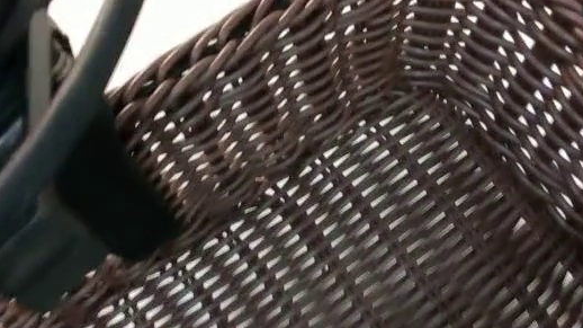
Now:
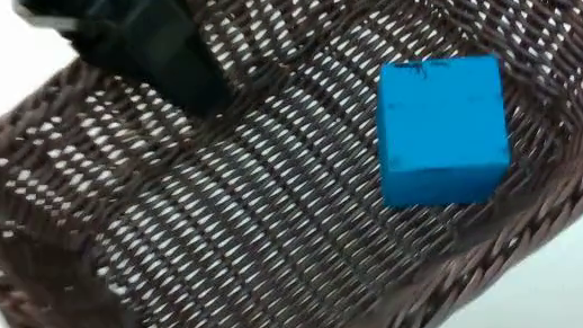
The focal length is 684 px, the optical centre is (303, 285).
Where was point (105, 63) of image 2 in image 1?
moved
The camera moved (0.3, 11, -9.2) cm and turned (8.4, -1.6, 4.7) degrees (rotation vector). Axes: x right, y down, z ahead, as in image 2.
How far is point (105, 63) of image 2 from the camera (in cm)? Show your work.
In image 1: it moved, so can't triangulate
Estimated depth: about 30.7 cm
